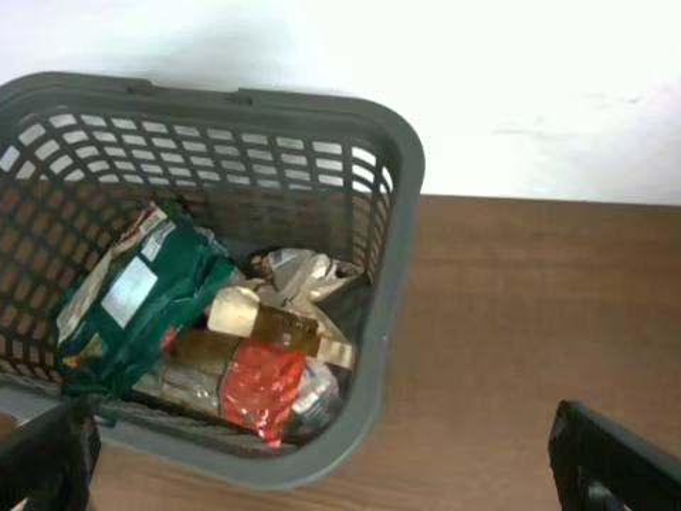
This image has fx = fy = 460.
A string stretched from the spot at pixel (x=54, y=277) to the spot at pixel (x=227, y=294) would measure twenty-four centimetres.
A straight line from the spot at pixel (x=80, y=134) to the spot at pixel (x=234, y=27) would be twenty-one centimetres long.
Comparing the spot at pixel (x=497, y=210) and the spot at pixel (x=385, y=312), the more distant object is the spot at pixel (x=497, y=210).
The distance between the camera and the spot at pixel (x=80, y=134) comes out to forty-nine centimetres.
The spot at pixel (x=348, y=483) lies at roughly fifty-one centimetres from the camera.
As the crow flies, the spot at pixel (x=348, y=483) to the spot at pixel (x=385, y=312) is thirty centimetres.
